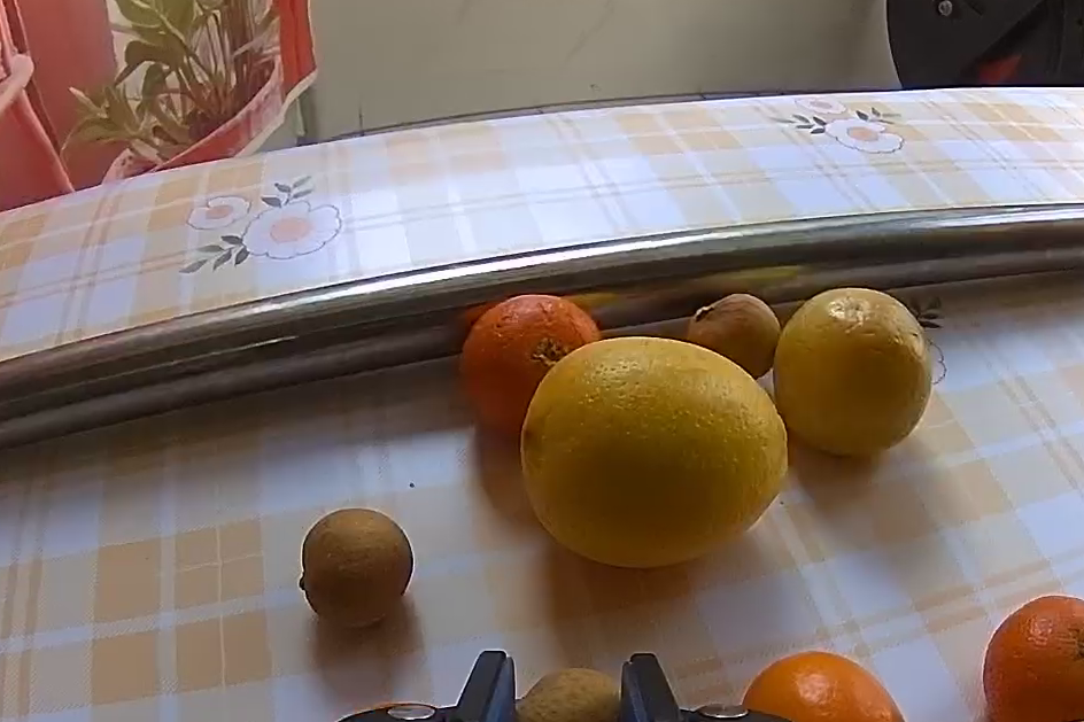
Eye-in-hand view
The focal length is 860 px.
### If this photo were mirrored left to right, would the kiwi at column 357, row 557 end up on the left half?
No.

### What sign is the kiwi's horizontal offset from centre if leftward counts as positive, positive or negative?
Positive.

